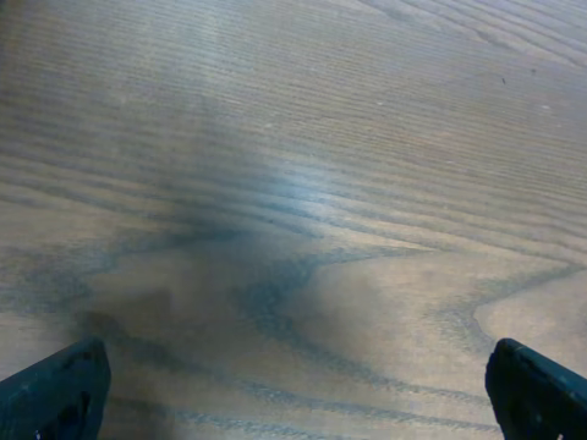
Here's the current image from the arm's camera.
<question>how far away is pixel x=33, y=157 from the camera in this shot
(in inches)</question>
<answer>7.1 inches</answer>
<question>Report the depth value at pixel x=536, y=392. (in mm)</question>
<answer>76 millimetres</answer>
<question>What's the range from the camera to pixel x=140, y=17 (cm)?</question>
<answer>22.4 centimetres</answer>
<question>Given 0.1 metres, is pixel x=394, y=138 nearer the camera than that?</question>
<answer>No</answer>
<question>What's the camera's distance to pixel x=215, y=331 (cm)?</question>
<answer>17.5 centimetres</answer>
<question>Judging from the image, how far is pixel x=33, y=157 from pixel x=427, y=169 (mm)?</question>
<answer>211 millimetres</answer>
